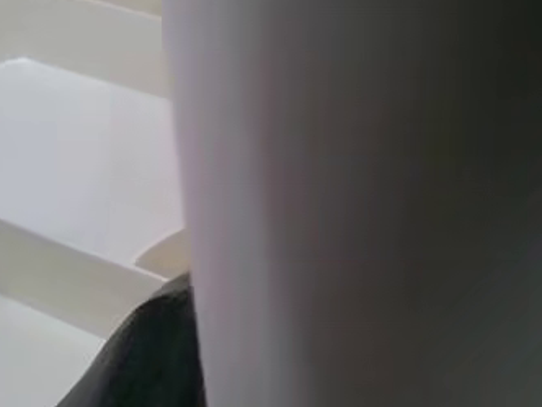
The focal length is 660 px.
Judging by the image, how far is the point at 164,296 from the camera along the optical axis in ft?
0.23

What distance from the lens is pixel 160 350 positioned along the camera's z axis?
6.4cm

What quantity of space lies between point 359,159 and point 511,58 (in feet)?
0.04

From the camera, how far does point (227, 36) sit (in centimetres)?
5.1

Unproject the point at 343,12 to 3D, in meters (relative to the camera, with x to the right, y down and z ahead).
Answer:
(0.005, -0.014, 0.048)

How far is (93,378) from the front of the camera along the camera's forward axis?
0.06 m

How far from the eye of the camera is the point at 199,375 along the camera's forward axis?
0.06 metres

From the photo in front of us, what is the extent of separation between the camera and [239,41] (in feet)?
0.17

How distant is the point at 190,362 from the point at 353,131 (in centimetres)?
2.8

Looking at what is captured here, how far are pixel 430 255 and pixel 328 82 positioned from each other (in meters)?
0.02

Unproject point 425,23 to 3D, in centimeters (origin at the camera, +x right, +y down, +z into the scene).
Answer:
(1.1, -1.3, 4.6)

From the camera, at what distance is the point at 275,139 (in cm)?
5.4

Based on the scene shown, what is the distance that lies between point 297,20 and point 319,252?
0.76 inches

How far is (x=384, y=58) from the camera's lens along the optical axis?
48mm

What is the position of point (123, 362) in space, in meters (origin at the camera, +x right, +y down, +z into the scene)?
(-0.014, 0.015, 0.064)

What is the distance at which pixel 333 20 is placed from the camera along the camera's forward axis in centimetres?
4.8
